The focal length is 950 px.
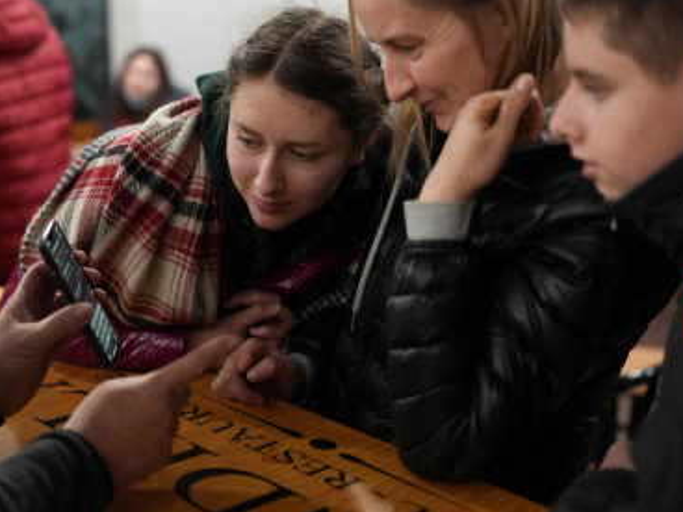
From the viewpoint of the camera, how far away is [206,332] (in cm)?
151

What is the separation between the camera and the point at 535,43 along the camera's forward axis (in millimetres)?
1213

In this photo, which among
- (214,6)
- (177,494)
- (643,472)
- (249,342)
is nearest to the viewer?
(643,472)

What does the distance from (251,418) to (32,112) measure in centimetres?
183

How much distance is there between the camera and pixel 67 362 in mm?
1446

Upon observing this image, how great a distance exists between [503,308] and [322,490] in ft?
0.96

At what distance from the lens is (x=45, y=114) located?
2826mm

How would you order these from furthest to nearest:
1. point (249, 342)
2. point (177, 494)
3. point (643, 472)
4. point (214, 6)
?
point (214, 6), point (249, 342), point (177, 494), point (643, 472)

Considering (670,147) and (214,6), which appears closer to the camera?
(670,147)

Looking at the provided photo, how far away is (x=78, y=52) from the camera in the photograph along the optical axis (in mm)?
4583

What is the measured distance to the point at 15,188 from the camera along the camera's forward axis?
2766mm

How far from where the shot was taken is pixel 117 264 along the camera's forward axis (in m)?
1.49

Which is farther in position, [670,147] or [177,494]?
[177,494]

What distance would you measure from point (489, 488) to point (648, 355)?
5.04 feet

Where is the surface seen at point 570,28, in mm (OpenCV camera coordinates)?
(212, -211, 902)

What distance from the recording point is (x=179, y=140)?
4.95 ft

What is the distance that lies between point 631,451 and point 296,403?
653 mm

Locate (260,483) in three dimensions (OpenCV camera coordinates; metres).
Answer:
(-0.09, 0.26, 1.07)

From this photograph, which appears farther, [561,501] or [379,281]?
[379,281]

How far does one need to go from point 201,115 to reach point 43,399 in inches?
20.8

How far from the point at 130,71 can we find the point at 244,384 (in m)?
3.42

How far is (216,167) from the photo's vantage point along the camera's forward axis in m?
1.51

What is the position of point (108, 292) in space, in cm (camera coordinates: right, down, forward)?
(-37, 6, 150)
